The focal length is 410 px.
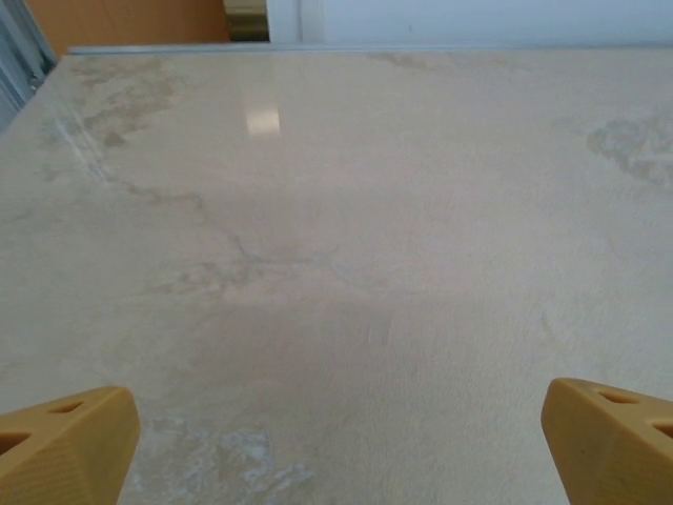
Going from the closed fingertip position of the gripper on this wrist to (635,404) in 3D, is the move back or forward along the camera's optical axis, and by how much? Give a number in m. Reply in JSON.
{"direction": "back", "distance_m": 0.019}

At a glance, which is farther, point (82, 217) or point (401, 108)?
point (401, 108)

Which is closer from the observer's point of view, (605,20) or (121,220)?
(121,220)

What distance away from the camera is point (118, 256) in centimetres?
24.4

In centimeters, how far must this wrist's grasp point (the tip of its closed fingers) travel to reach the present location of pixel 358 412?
10.3

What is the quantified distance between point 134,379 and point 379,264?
14.1cm

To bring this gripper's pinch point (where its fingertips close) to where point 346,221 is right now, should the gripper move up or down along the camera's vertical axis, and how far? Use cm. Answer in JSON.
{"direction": "up", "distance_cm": 5.2}

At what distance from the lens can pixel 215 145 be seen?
12.06 inches

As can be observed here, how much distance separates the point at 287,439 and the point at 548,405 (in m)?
0.122

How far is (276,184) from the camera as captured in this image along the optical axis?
0.280 metres

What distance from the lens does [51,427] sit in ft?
0.236

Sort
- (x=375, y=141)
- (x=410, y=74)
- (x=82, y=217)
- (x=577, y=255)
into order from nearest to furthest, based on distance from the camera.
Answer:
(x=577, y=255)
(x=82, y=217)
(x=375, y=141)
(x=410, y=74)

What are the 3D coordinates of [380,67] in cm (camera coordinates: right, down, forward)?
(4.4, -16.7, 37.4)

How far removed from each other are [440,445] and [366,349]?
0.054 metres

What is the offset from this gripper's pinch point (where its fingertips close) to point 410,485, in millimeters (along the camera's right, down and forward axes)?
(32, 63, 75)

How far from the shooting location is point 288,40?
0.466 meters

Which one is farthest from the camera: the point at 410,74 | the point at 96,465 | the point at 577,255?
the point at 410,74

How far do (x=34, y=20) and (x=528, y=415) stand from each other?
518 millimetres

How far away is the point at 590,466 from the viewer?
78 mm

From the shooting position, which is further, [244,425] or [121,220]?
[121,220]

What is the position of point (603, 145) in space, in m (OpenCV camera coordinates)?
(0.202, -0.078, 0.303)

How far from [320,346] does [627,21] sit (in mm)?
512

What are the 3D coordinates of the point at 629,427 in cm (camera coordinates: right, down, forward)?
(4.9, 2.9, 6.7)

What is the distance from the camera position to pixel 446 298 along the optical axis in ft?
0.736

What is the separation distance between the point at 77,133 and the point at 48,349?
188mm

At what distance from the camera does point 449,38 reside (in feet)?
1.521

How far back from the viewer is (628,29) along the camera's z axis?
0.458 metres
